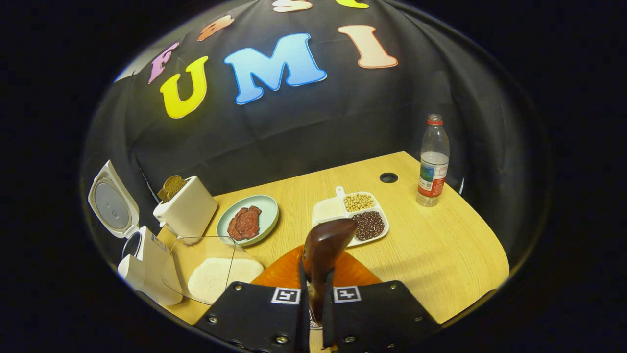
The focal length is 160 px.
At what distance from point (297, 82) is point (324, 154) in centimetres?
30.8

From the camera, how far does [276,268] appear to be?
95 millimetres

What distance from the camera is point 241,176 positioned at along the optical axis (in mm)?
601

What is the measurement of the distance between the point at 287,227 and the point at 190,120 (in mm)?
624

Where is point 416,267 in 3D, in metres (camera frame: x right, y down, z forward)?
(0.174, 0.169, 0.182)

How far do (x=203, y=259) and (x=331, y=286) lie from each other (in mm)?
414

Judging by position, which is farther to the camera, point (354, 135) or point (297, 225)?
point (354, 135)

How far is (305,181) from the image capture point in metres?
0.516

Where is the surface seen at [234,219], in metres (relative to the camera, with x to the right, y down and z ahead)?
(-0.225, 0.129, 0.394)

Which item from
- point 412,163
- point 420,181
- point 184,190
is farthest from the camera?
point 412,163

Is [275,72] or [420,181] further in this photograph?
[275,72]

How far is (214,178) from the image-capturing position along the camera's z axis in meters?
0.601

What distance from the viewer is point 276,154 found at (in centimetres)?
55.5

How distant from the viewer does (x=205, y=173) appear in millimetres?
587

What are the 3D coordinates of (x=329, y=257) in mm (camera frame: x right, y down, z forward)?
(9, 54, 85)

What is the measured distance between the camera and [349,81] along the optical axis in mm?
424

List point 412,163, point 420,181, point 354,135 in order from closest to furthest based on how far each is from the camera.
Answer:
point 420,181 < point 412,163 < point 354,135

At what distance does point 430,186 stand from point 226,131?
0.656 metres

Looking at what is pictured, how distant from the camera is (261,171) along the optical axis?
0.590 metres

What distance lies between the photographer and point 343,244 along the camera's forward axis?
0.274 ft

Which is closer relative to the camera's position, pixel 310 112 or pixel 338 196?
pixel 338 196

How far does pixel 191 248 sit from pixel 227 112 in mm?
521

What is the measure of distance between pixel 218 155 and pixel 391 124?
68.3 cm
